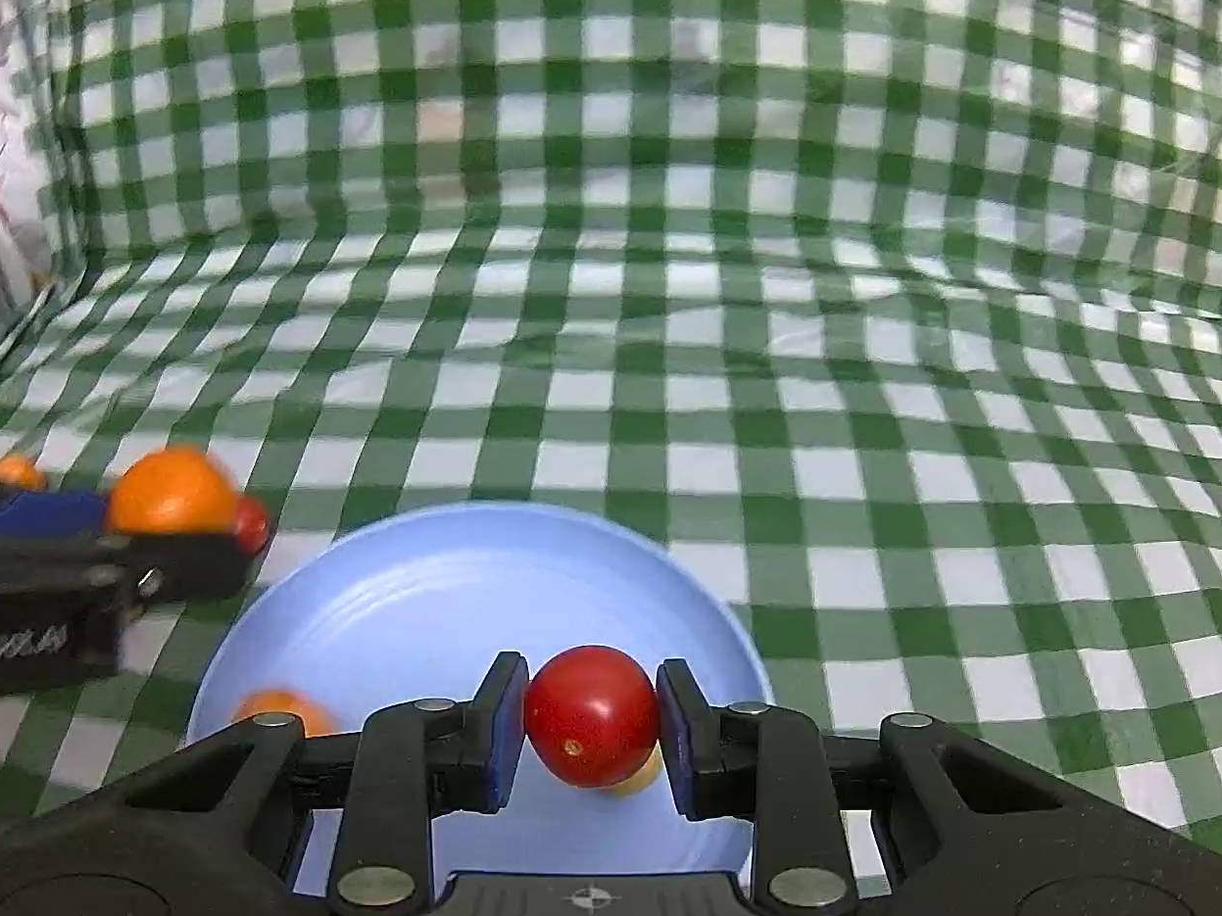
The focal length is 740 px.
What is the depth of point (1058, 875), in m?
0.05
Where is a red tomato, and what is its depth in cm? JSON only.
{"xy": [591, 713], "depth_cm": 12.9}
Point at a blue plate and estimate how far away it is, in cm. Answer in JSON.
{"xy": [416, 599], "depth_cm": 28.7}
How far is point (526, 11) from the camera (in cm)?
43.5
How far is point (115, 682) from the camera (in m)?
0.26
